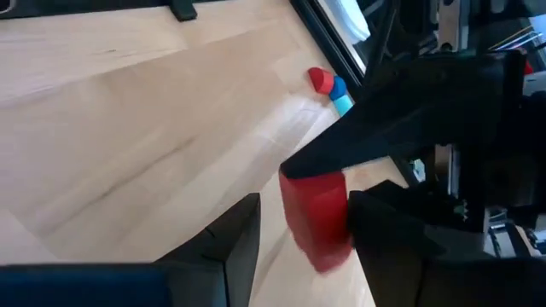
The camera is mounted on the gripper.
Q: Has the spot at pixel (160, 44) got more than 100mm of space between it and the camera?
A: Yes.
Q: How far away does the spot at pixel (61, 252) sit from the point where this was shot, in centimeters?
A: ~13.2cm.
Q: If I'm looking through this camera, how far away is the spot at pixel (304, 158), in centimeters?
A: ~10.7cm.
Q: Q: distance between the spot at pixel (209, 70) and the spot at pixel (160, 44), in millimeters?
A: ~47mm.
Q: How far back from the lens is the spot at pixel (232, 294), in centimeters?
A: ~6.7cm.
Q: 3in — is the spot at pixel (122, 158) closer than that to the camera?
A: No.
